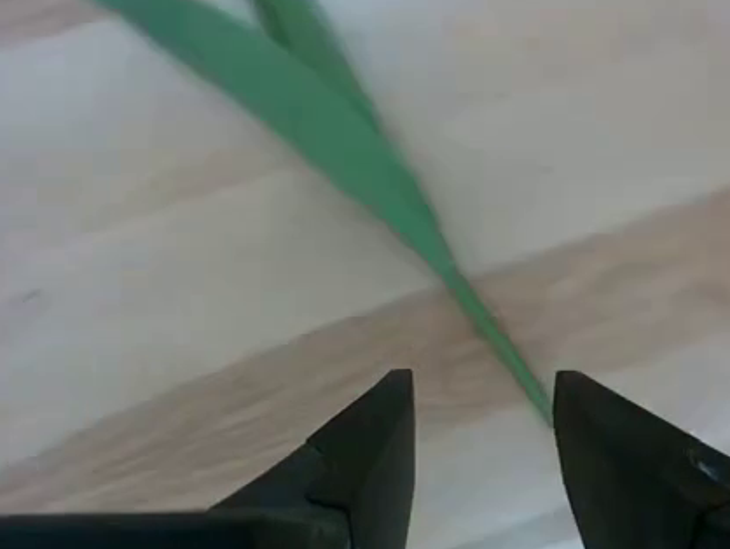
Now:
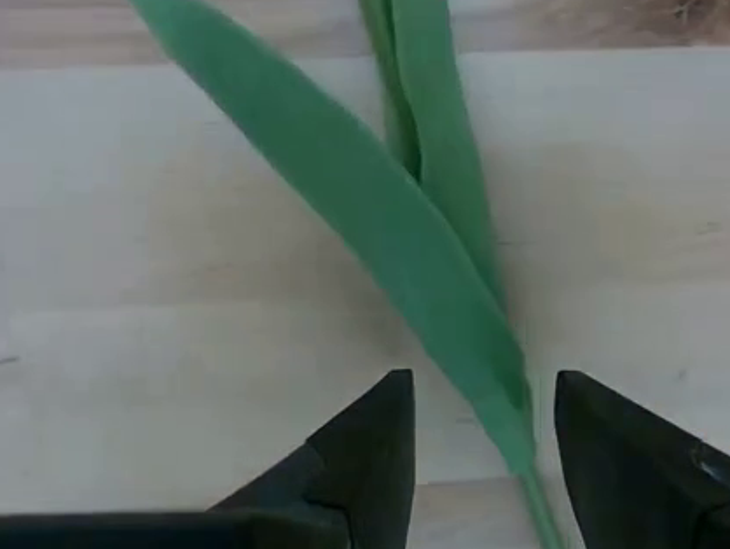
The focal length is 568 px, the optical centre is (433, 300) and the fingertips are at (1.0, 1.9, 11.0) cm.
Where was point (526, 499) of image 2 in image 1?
[460, 306]
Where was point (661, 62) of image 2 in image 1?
out of view
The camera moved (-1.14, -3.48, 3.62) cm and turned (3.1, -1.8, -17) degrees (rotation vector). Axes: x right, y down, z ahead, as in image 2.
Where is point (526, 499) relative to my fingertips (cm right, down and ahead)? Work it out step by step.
In image 1: (460, 306)
Lens distortion: small
Without the rotation = (460, 306) rotated by (-3.1, 1.8, 17) degrees = (470, 347)
Shift in y = 347 - 499 = -152 px
Pixels from centre = 347 - 300 = 47 px
Depth = (focal length * move down - pixels from centre * move ahead) / shift = (568 * (-3.48) - 47 * 3.62) / (-152) = (-1976.64 - 170.14) / (-152) = -2146.78 / (-152) = 14.1 cm
Right of the camera = (x - centre x) * depth / focal length = (526 - 433) * 14.1 / 568 = 2.3 cm
Down from the camera = (y - centre y) * depth / focal length = (499 - 300) * 14.1 / 568 = 4.9 cm
From the fingertips = (right, down, depth) - fingertips = (2.3, 4.9, 14.1) - (1.0, 1.9, 11.0) = (1.3, 3.0, 3.1) cm
If I closed now, would that point be between the fingertips? no
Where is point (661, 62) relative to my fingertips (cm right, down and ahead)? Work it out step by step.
In image 1: out of view, so can't triangulate
Depth by eye ≈ 10.3 cm
Right of the camera = (x - centre x) * depth / focal length = (661 - 433) * 10.3 / 568 = 4.1 cm
Down from the camera = (y - centre y) * depth / focal length = (62 - 300) * 10.3 / 568 = -4.3 cm
From the fingertips = (right, down, depth) - fingertips = (4.1, -4.3, 10.3) - (1.0, 1.9, 11.0) = (3.1, -6.2, -0.7) cm
If I closed now, would that point be between the fingertips? no
